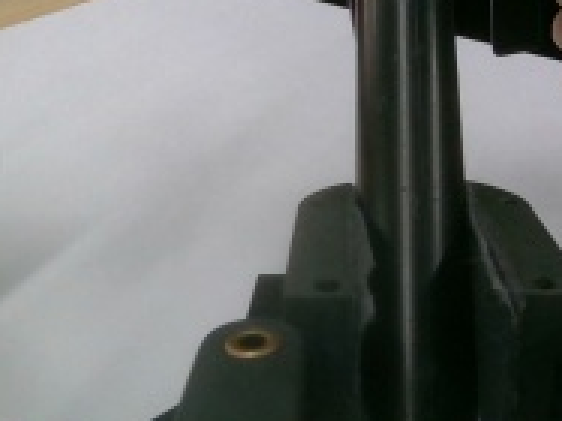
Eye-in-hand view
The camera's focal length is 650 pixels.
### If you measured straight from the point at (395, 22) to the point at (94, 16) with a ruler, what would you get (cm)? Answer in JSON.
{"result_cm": 46.1}

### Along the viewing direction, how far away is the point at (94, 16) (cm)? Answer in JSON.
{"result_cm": 50.3}

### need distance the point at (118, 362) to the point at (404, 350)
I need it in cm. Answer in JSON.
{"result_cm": 16.9}

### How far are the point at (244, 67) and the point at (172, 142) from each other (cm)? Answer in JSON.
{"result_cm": 11.5}

